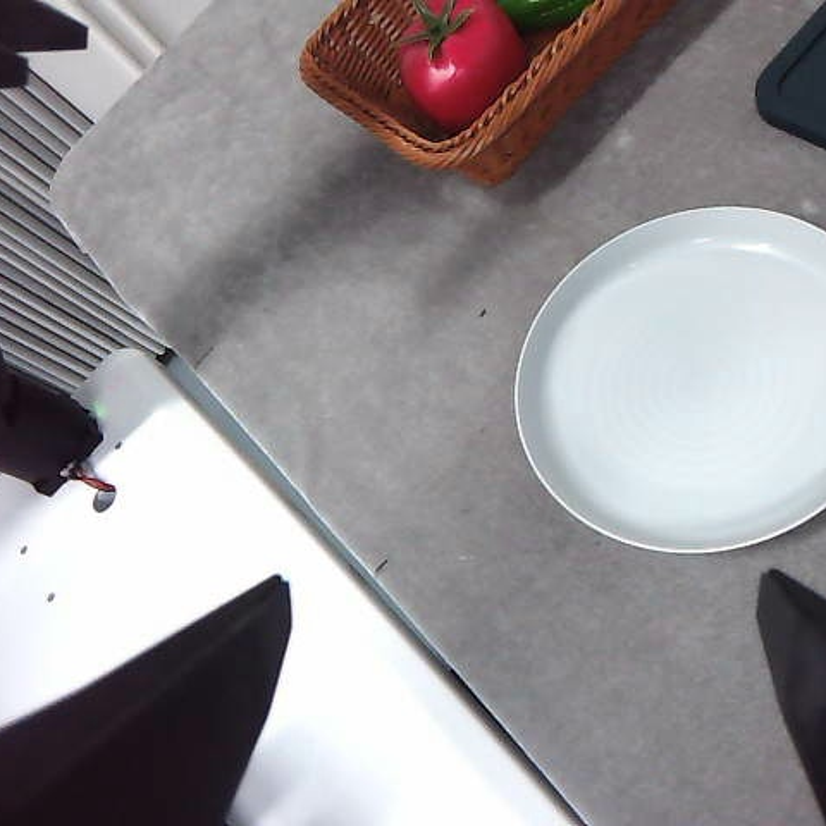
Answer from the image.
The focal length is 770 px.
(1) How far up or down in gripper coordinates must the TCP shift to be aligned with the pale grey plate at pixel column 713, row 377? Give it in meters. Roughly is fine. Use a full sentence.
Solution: In gripper coordinates, the vertical correction needed to align with the pale grey plate at pixel column 713, row 377 is 0.05 m down.
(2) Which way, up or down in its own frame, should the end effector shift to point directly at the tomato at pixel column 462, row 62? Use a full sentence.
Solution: For pointing at the tomato at pixel column 462, row 62, the required vertical shift in the tool frame is up.
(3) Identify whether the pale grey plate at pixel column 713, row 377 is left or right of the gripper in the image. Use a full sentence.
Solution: Relative to my fingers, the pale grey plate at pixel column 713, row 377 is on my right.
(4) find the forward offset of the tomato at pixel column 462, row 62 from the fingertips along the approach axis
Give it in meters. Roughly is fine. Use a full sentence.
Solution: The forward offset of the tomato at pixel column 462, row 62 from the gripper's fingertips along the approach axis is 0.39 m.
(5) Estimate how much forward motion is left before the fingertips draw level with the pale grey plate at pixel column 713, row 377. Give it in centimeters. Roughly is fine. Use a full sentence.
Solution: The fingertips would come level with the pale grey plate at pixel column 713, row 377 after a forward move of 26 cm.
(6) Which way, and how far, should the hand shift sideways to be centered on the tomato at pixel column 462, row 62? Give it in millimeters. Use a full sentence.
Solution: The lateral shift required before the jaws line up with the tomato at pixel column 462, row 62 is 36 mm left.
